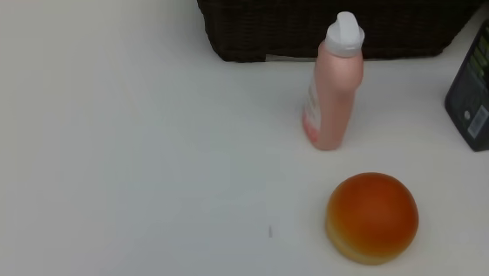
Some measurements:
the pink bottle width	3.6 cm
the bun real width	6.5 cm
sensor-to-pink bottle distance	40.8 cm
